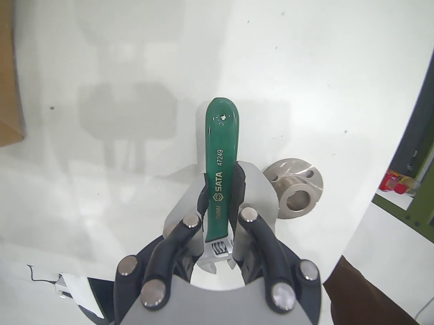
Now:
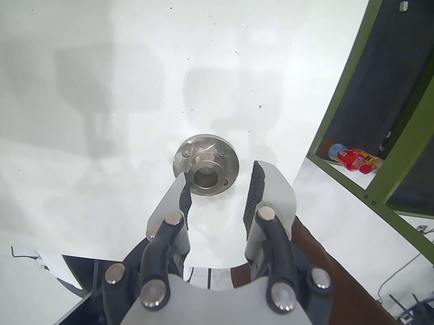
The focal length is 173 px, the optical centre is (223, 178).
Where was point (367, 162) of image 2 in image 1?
[400, 181]
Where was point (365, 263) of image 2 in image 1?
[398, 292]
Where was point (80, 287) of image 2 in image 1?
[102, 317]
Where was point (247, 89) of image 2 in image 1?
[332, 117]
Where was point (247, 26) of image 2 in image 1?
[337, 64]
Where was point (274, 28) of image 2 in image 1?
[359, 65]
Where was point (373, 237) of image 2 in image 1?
[406, 262]
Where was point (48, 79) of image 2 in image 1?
[149, 108]
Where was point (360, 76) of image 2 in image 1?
hidden
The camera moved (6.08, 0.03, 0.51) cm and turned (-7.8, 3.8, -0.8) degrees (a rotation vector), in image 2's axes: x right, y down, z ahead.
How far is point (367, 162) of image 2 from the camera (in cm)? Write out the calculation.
In image 1: (400, 181)
Lens distortion: too large to triangulate
Depth ~ 60.4 cm
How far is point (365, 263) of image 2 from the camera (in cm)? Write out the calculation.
In image 1: (398, 292)
Lens distortion: too large to triangulate
Depth ~ 136.6 cm
